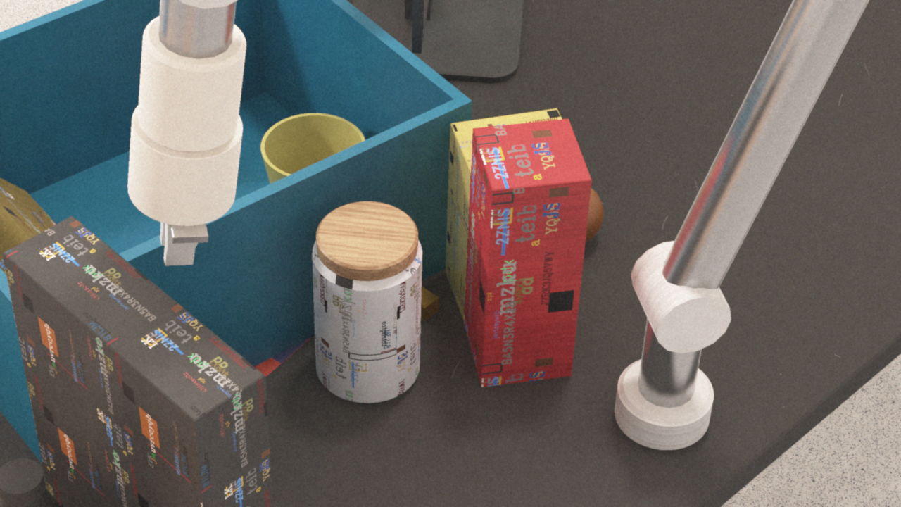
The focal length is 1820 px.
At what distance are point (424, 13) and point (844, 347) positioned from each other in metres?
0.447

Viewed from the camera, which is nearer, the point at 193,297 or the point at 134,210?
the point at 193,297

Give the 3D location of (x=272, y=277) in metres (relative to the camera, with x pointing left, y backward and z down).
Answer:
(0.138, -1.408, 0.019)

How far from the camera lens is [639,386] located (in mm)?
1399

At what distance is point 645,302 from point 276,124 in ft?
1.293

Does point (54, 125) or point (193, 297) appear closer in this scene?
point (193, 297)

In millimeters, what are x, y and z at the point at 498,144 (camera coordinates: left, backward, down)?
(-35, -1344, -80)

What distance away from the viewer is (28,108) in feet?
5.061

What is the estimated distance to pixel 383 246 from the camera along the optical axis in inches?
53.02

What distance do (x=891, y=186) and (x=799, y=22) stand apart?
504mm

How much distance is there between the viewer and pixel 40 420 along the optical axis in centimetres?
126.0

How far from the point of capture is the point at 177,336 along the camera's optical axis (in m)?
1.110

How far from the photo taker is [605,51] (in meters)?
1.781

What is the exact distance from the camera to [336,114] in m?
1.618

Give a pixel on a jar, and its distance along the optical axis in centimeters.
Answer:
[367, 301], 134.8 centimeters

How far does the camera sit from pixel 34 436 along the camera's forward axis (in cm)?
136.3

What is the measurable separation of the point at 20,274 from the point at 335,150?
0.467 m

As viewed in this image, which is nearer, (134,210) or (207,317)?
(207,317)
